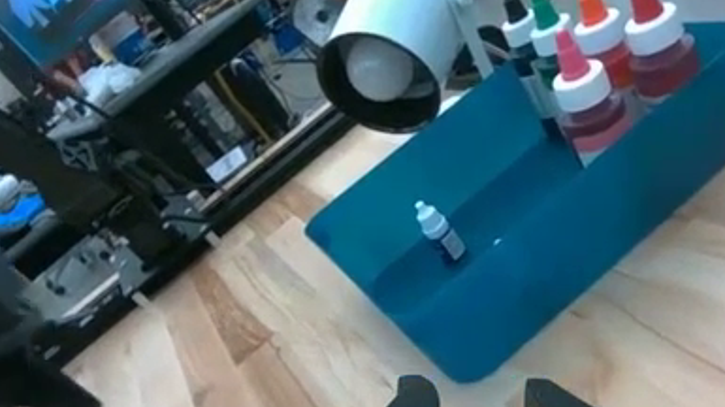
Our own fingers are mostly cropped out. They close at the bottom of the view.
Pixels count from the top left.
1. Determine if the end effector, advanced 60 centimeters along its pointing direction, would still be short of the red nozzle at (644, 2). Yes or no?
No
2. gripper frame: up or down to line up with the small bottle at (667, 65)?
In the gripper frame, the vertical direction toward the small bottle at (667, 65) is up.
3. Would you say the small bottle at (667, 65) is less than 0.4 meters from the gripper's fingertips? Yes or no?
Yes
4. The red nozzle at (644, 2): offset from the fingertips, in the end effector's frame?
The TCP reaches the red nozzle at (644, 2) after a tool-frame translation of 10.3 centimeters to the right, 8.8 centimeters up and 25.2 centimeters forward.
